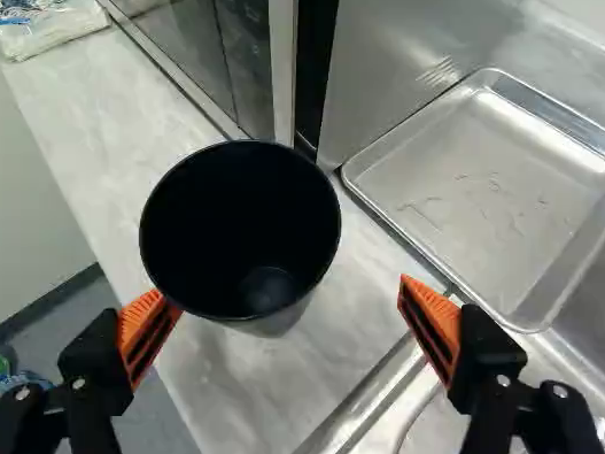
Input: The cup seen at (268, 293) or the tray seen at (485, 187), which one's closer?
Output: The cup.
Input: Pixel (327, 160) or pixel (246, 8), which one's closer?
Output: Pixel (246, 8).
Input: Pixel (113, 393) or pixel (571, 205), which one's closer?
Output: Pixel (113, 393).
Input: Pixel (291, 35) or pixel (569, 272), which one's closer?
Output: Pixel (291, 35).
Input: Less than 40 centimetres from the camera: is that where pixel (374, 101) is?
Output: Yes.
